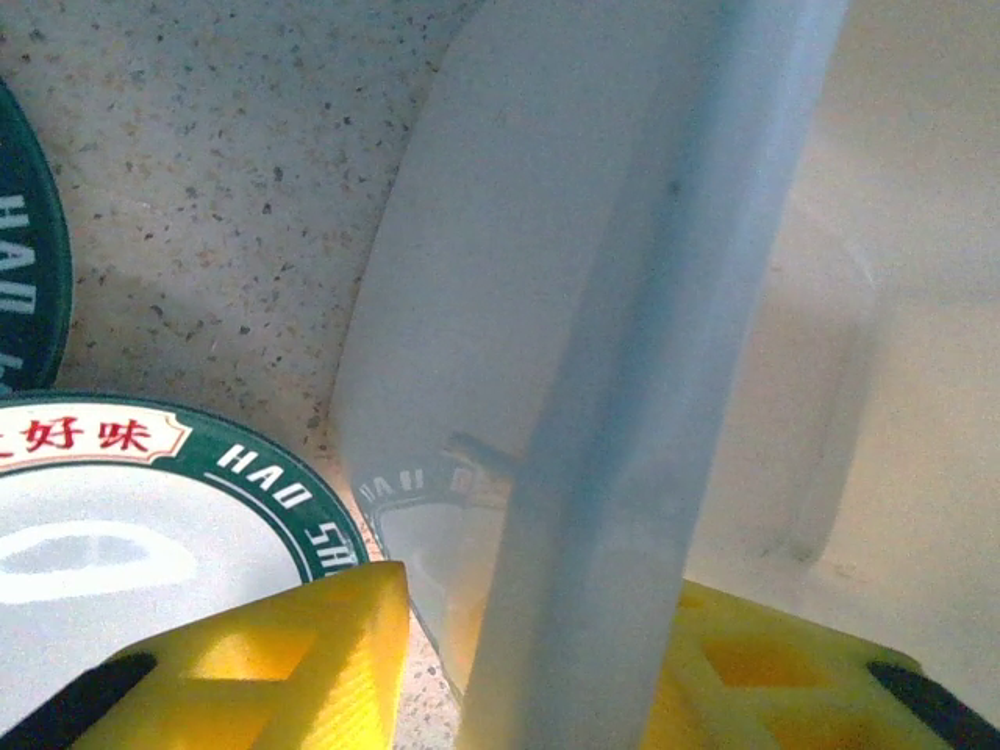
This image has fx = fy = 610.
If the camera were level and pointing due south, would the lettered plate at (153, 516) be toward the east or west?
East
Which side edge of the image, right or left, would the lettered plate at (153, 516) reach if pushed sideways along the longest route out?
Right
